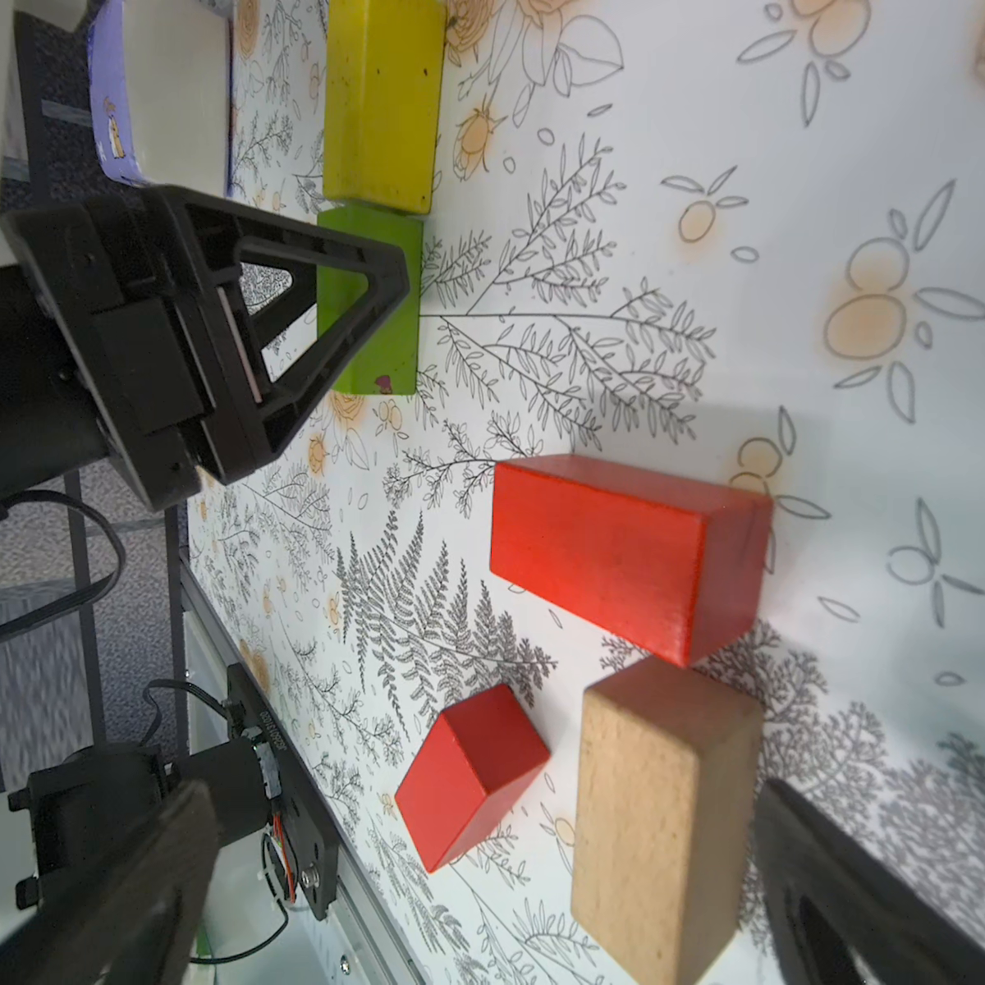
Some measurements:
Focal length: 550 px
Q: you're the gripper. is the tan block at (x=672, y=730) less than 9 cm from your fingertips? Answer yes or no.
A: yes
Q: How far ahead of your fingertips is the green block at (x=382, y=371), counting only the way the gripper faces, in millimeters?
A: Around 146 mm to go.
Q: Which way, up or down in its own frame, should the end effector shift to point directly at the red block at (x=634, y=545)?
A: In the gripper's own frame, pointing straight at the red block at (x=634, y=545) requires the gripper to move up.
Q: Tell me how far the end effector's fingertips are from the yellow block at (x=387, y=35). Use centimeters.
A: Roughly 20.6 cm.
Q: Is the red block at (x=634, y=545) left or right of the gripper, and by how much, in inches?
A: Maybe 1.3 in to the right.
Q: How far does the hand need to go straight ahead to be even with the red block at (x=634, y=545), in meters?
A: Approx. 0.035 m.
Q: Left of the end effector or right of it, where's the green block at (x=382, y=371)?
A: Easy: left.
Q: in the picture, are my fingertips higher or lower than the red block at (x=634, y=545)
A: In the picture, the fingertips appear lower than the red block at (x=634, y=545).
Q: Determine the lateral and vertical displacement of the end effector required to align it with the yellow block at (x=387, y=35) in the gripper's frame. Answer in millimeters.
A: Move 30 mm to the left and 132 mm up.
